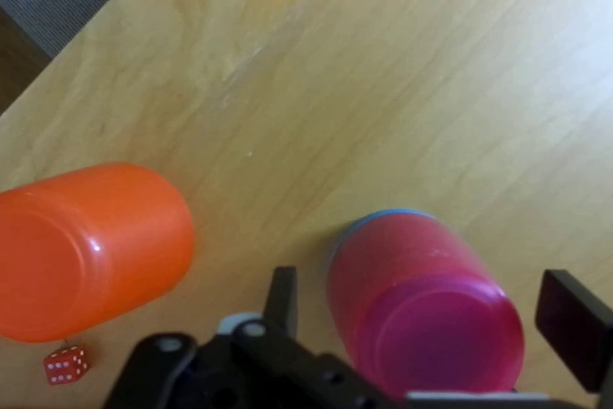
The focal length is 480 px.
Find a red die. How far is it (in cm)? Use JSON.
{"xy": [65, 365], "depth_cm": 25.0}
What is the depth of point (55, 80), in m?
0.242
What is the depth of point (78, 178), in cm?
20.1
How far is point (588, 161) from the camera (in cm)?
24.9
